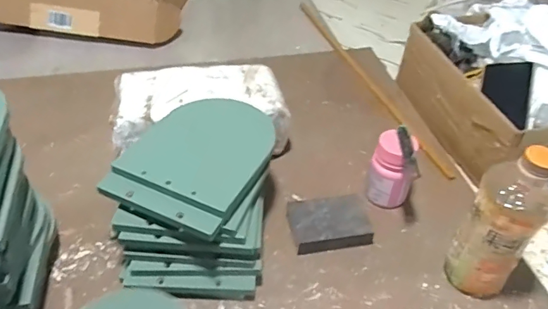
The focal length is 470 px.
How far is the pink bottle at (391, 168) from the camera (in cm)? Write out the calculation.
Edges: (397, 130), (371, 203)
Real size ≈ 10.3 cm
Apparent size = √((397 - 371)² + (203 - 130)²) = 77 px
Depth = focal length · real size / apparent size = 470 · 10.3 / 77 = 62.9 cm
